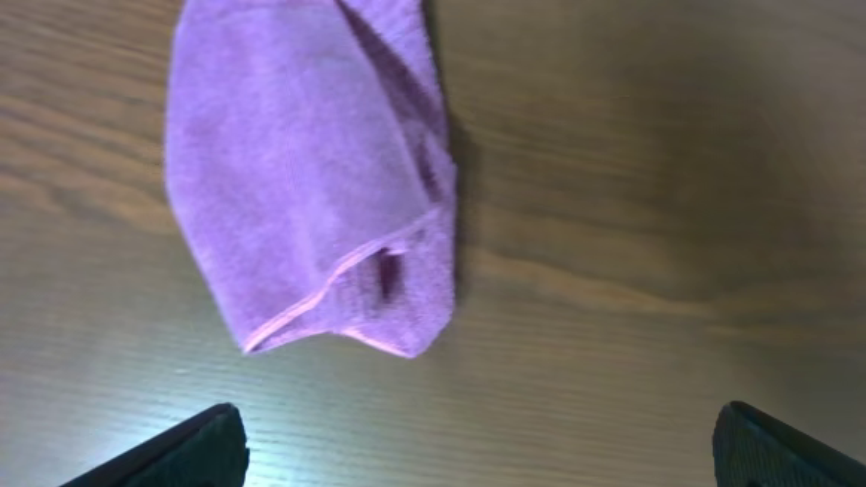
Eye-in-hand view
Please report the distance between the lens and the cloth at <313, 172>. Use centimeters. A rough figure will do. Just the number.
23

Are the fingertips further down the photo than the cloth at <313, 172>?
yes

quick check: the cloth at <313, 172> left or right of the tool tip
left

